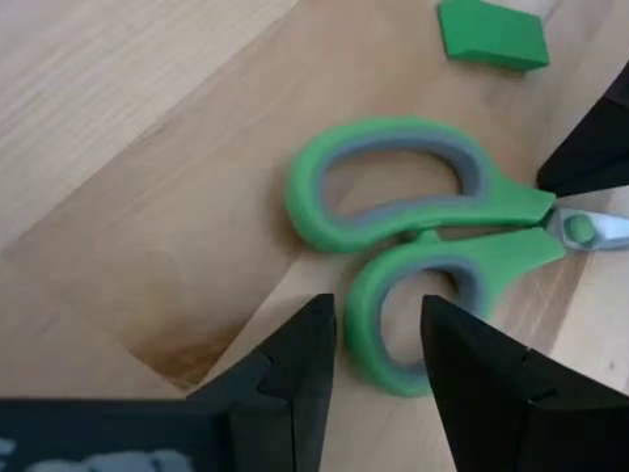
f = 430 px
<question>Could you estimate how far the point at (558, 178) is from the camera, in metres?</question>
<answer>About 0.145 metres.</answer>
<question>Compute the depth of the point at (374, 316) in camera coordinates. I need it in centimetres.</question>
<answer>About 10.1 centimetres.</answer>
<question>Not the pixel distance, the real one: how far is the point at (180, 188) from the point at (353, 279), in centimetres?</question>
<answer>The distance is about 4.7 centimetres.</answer>
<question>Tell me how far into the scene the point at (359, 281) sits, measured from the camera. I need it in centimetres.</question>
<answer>The depth is 10.4 centimetres.</answer>
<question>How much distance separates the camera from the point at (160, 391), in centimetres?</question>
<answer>It's about 8.6 centimetres away.</answer>
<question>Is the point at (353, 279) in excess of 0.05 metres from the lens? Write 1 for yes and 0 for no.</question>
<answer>1</answer>
